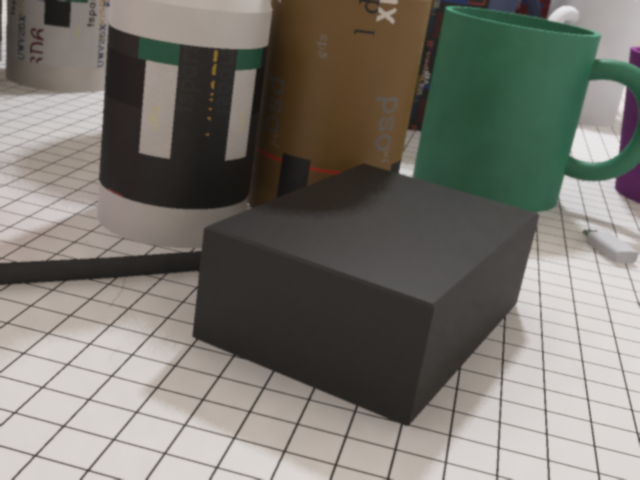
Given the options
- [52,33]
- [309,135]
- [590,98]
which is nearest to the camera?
[309,135]

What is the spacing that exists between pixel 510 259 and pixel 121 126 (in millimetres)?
140

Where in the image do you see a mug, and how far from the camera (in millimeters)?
(514, 107), 395 millimeters

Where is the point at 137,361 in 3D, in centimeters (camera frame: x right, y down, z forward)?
(-4.9, 3.3, 23.1)

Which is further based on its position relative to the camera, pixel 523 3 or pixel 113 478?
pixel 523 3

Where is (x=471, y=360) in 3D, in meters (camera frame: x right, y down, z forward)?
(0.046, 0.037, 0.261)

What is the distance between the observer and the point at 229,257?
9.19 inches

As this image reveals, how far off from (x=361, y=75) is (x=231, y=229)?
0.101 meters

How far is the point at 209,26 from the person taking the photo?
282mm

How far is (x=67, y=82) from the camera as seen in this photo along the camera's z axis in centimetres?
50.1

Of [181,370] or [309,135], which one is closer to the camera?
[181,370]

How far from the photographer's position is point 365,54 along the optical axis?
0.306 meters

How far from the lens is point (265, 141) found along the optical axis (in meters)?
0.330

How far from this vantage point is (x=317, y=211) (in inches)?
10.24

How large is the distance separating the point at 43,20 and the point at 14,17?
21mm

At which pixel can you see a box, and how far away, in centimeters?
(363, 285), 21.6 centimeters

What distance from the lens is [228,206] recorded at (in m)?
0.314

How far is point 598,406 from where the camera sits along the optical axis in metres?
0.246

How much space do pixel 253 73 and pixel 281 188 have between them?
0.159ft
